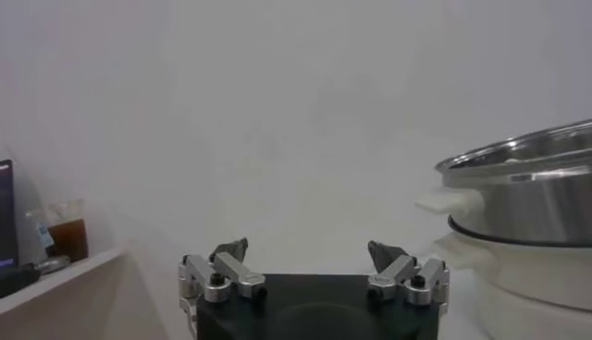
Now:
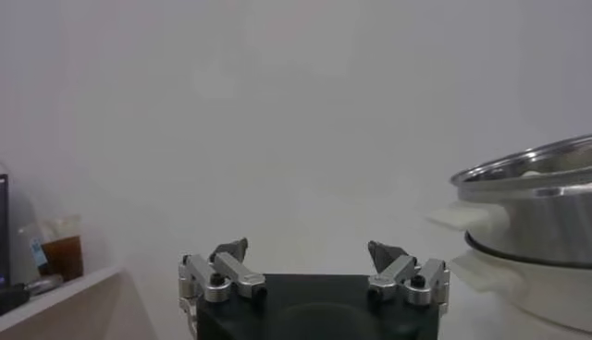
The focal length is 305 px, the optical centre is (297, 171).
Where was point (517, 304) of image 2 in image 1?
[492, 280]
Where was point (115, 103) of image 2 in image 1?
[115, 90]
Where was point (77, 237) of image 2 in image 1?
[81, 221]
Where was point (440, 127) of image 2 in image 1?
[433, 115]
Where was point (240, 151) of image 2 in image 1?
[237, 137]
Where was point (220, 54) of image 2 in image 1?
[218, 41]
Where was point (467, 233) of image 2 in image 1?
[450, 217]
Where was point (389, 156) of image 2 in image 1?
[383, 143]
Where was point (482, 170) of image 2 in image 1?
[466, 158]
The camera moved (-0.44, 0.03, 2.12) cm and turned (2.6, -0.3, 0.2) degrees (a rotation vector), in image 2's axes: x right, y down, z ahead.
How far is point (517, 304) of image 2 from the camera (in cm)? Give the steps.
Same point in image 1: (492, 280)
Lens distortion: small
With the camera's turn undone = (492, 280) rotated by (-2.6, 0.3, -0.2) degrees = (498, 296)
Parallax in x = 498 - 517 = -19 px
Pixels from centre = 498 - 297 = 201 px
Depth = (focal length * move right - pixels from centre * move ahead) / parallax = (305 * (-0.44) - 201 * 2.12) / (-19) = (-134.2 - 426.12) / (-19) = -560.32 / (-19) = 29.5 cm
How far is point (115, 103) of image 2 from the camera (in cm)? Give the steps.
Same point in image 1: (115, 90)
Lens distortion: small
With the camera's turn undone = (115, 90) rotated by (-2.6, 0.3, -0.2) degrees = (119, 105)
Parallax in x = 119 - 115 = 4 px, too small to triangulate
Depth by eye ~ 62.9 cm
